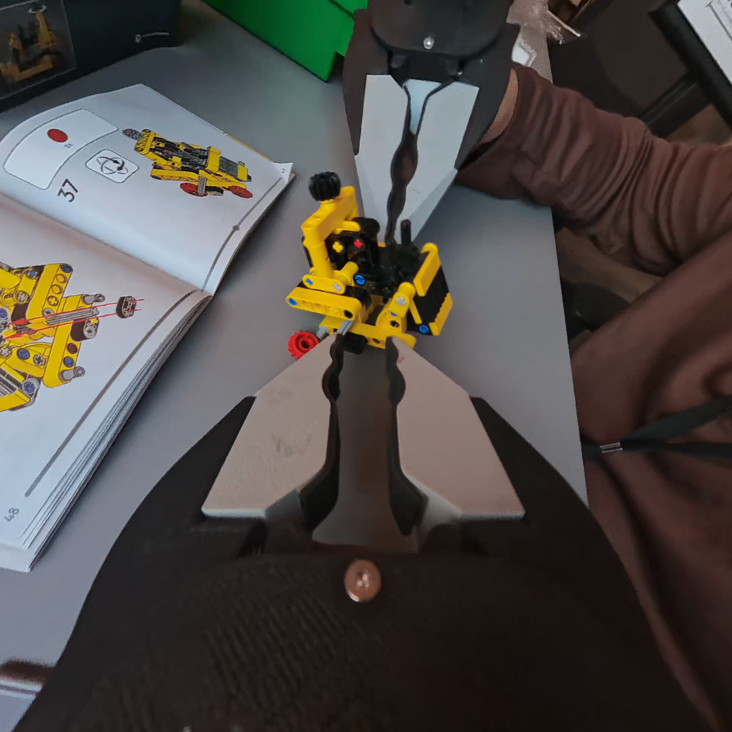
How far off is the spot at pixel <669, 422> from whoever took this picture? 0.25 meters
Work out whether the spot at pixel <197, 449> or the spot at pixel <56, 212> is the more distant one. The spot at pixel <56, 212>
Let me know the depth of the spot at pixel <170, 333>. 0.13 meters
The spot at pixel <64, 470> — depth? 0.10 meters
Give me the direct distance from the spot at pixel <669, 422> to the spot at pixel <197, 449>. 0.33 meters
How far off is the spot at pixel <200, 512> from whoever took this picture? 0.06 meters
If I drew a straight line from the spot at pixel <56, 212> to the spot at pixel <241, 205>, how long would it be? 0.08 meters
